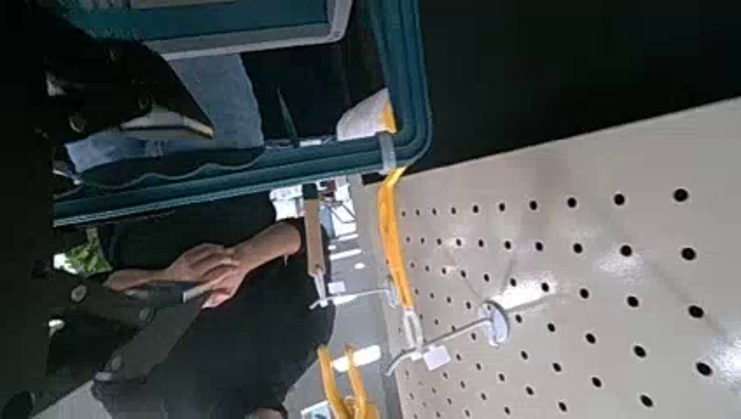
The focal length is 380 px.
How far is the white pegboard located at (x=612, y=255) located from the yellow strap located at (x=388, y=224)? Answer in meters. 0.138 m.
